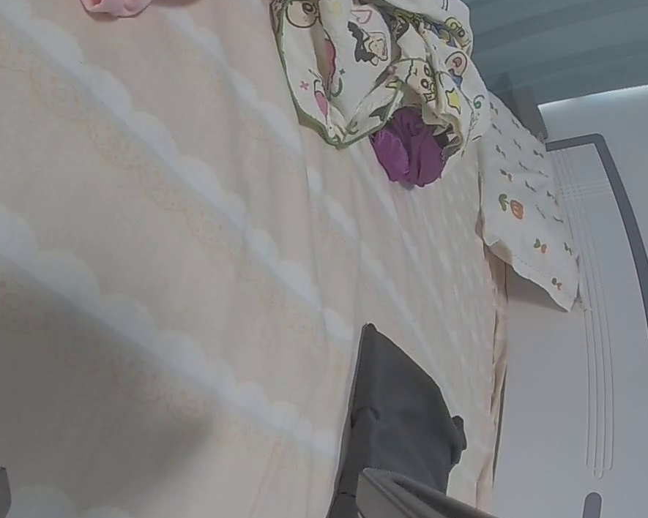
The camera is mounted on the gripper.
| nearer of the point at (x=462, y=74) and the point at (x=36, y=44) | the point at (x=36, y=44) |
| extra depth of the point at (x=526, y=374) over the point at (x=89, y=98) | 85.2 cm |
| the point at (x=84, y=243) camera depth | 11.7 cm |
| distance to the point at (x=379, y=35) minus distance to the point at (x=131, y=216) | 17.8 cm |
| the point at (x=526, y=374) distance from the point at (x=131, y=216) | 108.6 cm |
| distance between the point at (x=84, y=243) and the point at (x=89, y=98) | 6.2 cm |
